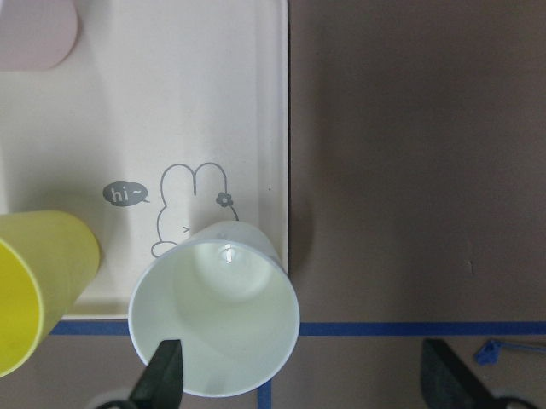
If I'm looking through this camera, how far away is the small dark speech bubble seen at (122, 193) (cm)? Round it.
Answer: 25 centimetres or so.
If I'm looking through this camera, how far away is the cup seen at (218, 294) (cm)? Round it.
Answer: 27 centimetres or so.
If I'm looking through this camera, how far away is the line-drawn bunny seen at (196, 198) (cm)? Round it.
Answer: 25 centimetres or so.
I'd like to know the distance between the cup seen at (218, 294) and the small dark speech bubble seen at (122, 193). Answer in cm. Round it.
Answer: Approximately 9 centimetres.
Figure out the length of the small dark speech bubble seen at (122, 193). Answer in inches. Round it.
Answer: 1 inch.
